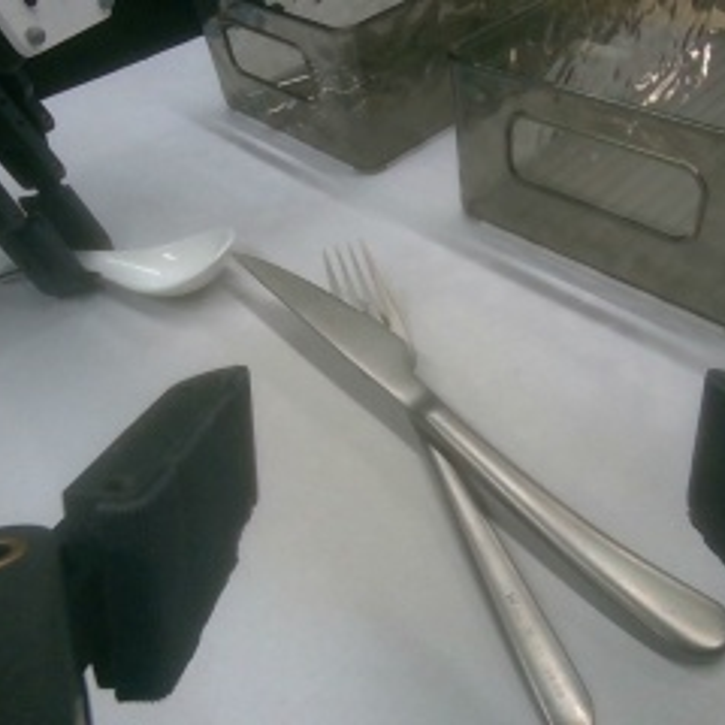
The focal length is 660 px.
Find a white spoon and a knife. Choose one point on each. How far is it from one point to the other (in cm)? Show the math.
White spoon: at (167, 270), depth ≈ 29.4 cm
Knife: at (675, 611), depth ≈ 17.7 cm
Offset in the image plane ≈ 21.1 cm
Depth offset = 29.4 - 17.7 = 11.7 cm
Straight-line distance = sqrt(offset in the image plane^2 + depth offset^2) = sqrt(21.1^2 + 11.7^2) = 24.1 cm
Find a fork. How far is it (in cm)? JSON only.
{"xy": [357, 285], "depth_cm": 29.2}
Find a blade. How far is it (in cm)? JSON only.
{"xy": [367, 342], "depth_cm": 24.6}
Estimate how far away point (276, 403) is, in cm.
24.9
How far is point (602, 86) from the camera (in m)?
0.360
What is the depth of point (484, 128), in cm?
27.2
